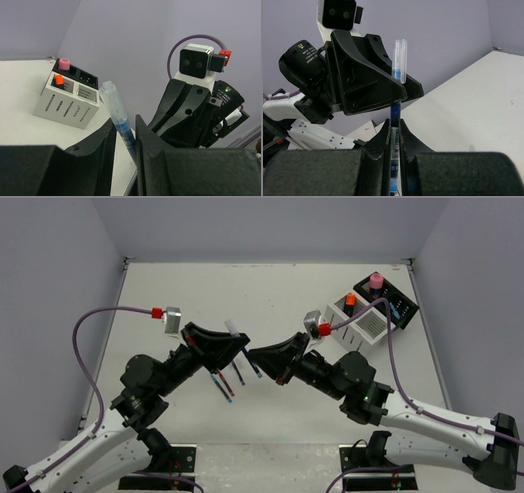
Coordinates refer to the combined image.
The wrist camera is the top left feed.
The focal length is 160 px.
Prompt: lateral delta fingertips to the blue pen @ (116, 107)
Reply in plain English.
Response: The left/right displacement of the blue pen @ (116, 107) relative to the tool tip is 3 millimetres left.

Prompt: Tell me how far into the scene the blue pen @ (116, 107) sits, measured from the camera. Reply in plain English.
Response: The blue pen @ (116, 107) is at a depth of 108 millimetres.

